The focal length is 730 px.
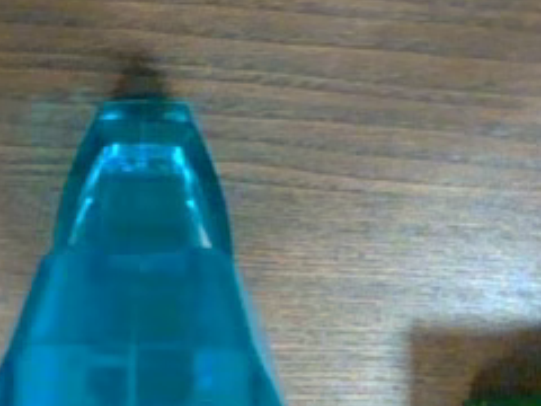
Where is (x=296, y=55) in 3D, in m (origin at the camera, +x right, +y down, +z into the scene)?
(0.005, -0.035, 0.180)

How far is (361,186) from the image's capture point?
0.630 ft

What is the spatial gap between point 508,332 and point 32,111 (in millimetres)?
139

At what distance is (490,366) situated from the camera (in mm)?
213

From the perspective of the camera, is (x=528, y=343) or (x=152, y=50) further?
(x=528, y=343)

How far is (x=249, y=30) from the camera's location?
0.176 metres

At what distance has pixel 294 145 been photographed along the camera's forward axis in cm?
18.6

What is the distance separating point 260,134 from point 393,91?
33mm

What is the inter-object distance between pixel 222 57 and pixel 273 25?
14 mm

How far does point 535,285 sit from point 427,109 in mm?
58

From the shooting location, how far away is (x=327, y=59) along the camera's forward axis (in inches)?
7.13

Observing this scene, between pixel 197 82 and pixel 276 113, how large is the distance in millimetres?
21

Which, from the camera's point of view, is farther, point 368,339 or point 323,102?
point 368,339

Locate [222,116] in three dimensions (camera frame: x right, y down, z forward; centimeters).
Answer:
(-1.2, -2.1, 18.1)

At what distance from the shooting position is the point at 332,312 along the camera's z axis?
0.661 feet

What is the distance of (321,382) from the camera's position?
20.8cm

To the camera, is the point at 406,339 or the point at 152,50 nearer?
the point at 152,50

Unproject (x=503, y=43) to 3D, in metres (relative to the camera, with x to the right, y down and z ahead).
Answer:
(0.054, -0.037, 0.186)

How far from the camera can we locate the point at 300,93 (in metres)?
0.182

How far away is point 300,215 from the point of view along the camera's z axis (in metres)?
0.192

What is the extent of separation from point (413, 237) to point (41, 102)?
0.101m
